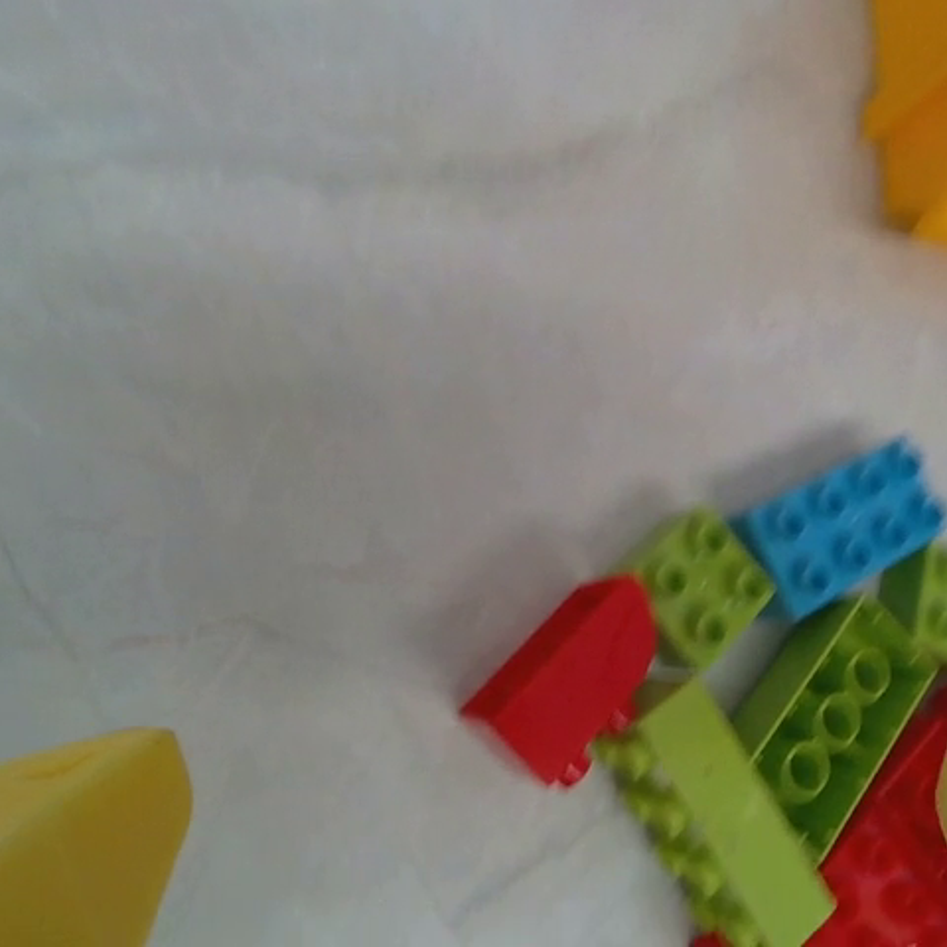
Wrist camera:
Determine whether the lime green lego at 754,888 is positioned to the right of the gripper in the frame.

yes

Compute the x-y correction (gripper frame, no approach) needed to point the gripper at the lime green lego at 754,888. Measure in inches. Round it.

right 2 inches and down 3 inches

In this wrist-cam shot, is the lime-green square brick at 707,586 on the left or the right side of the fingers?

right

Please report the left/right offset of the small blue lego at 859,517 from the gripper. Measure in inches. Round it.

right 3 inches

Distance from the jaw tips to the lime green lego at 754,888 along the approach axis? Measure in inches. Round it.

roughly 2 inches

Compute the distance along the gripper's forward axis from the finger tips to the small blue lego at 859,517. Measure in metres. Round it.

roughly 0.12 metres

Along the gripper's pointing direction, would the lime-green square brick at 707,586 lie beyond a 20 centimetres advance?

no

